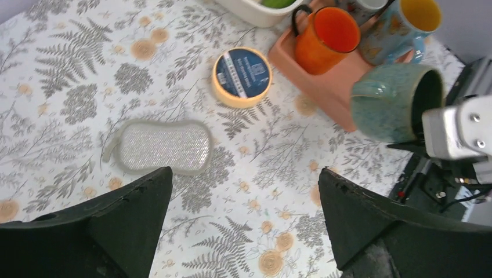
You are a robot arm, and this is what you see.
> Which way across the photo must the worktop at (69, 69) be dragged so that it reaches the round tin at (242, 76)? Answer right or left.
Right
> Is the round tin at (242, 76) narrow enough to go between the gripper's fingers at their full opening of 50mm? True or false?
False
